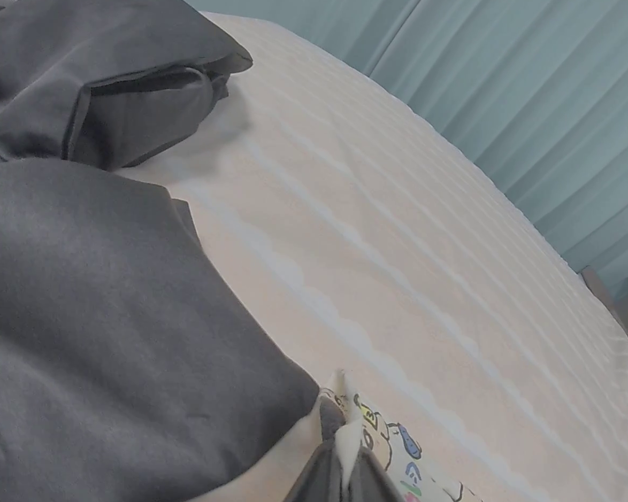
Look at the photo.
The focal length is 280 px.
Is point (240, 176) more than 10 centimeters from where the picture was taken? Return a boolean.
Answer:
True
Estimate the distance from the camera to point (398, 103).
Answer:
Approximately 76.8 centimeters.
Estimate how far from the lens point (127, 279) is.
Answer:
Approximately 7.3 centimeters.
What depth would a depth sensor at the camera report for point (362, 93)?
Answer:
Approximately 62.6 centimeters.
